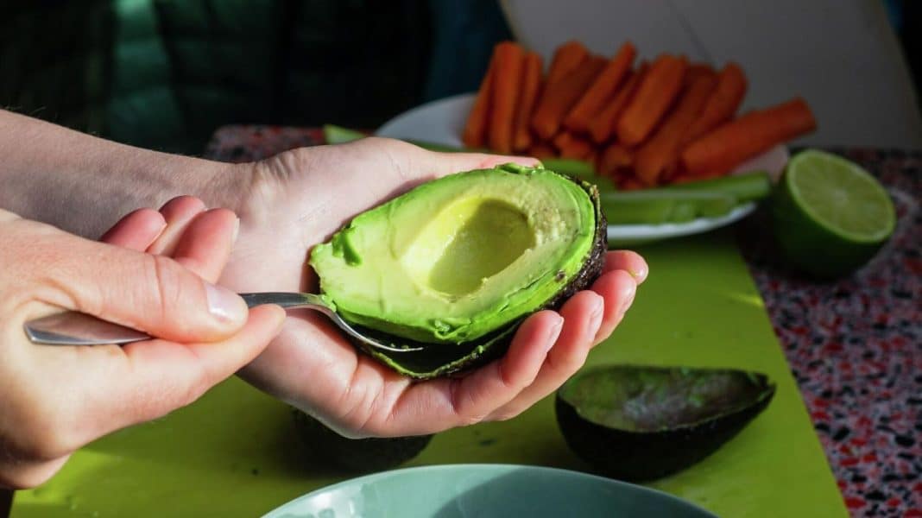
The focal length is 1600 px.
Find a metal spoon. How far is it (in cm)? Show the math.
Pixel: (125, 336)
Endpoints: (26, 330), (419, 350)
Span in pixels = √((419 − 26)² + (350 − 330)²) = 394 px
Actual span ≈ 13.3 cm
Distance from the camera = focal length × actual span ÷ span in pixels = 1600 × 13.3 ÷ 394 = 54.0 cm
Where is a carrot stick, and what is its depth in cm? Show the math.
Pixel: (747, 137)
Endpoints: (684, 166), (810, 110)
Span in pixels = √((810 − 684)² + (166 − 110)²) = 138 px
Actual span ≈ 7.9 cm
Distance from the camera = focal length × actual span ÷ span in pixels = 1600 × 7.9 ÷ 138 = 91.6 cm
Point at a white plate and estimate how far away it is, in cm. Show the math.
Pixel: (451, 129)
Endpoints: (393, 118), (749, 212)
Span in pixels = √((749 − 393)² + (212 − 118)²) = 368 px
Actual span ≈ 21.9 cm
Distance from the camera = focal length × actual span ÷ span in pixels = 1600 × 21.9 ÷ 368 = 95.2 cm
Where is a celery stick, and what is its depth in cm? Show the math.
Pixel: (663, 205)
Endpoints: (602, 209), (736, 204)
Span in pixels = √((736 − 602)² + (209 − 204)²) = 134 px
Actual span ≈ 7.1 cm
Distance from the camera = focal length × actual span ÷ span in pixels = 1600 × 7.1 ÷ 134 = 84.8 cm
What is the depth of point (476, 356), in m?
0.63
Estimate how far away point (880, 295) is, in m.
0.83
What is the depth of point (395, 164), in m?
0.68
